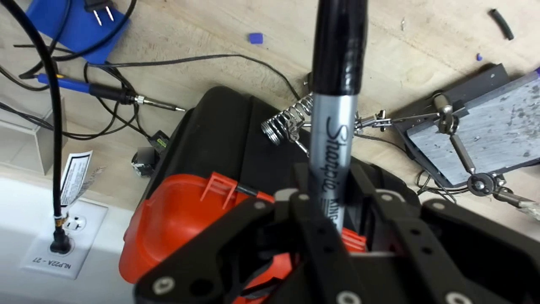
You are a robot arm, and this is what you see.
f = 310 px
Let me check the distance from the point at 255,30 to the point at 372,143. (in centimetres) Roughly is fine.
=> Approximately 26 cm.
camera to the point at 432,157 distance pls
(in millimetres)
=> Roughly 469 mm.
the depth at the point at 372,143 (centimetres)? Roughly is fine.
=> About 50 cm from the camera.
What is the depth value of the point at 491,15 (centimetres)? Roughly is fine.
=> It's about 32 cm away.
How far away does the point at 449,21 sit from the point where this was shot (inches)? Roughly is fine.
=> Somewhere near 13 in.
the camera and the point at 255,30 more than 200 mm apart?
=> Yes
